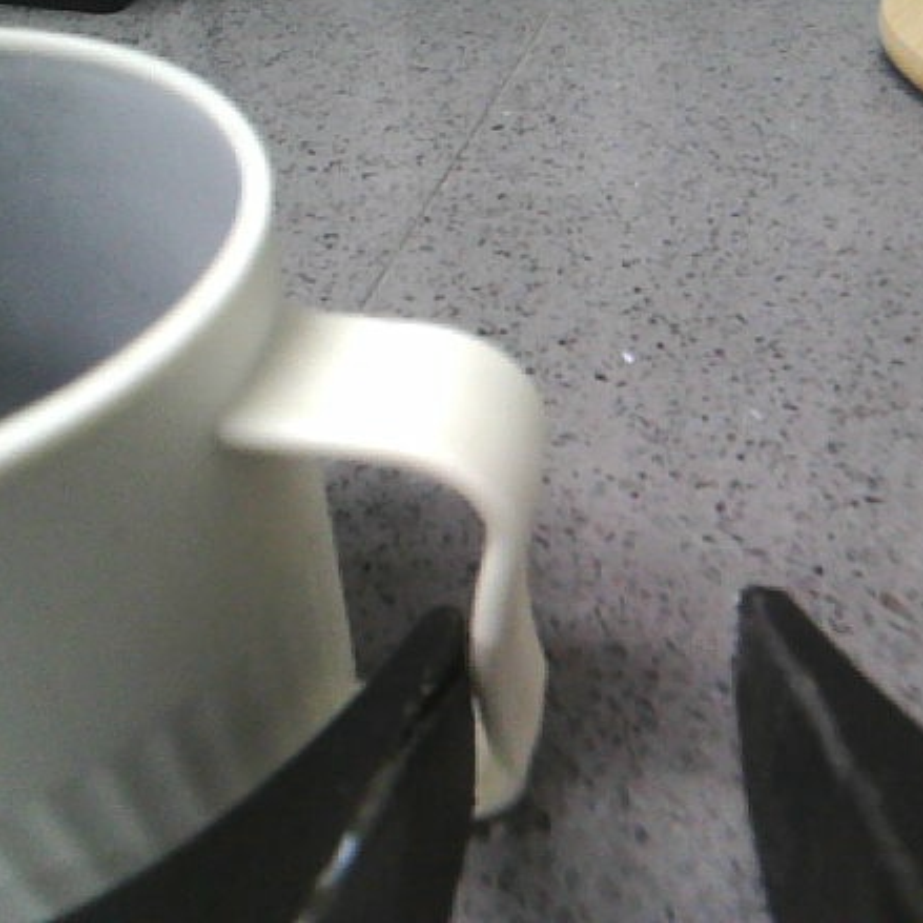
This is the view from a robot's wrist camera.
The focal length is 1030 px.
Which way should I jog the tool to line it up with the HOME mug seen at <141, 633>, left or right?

The HOME mug seen at <141, 633>? left.

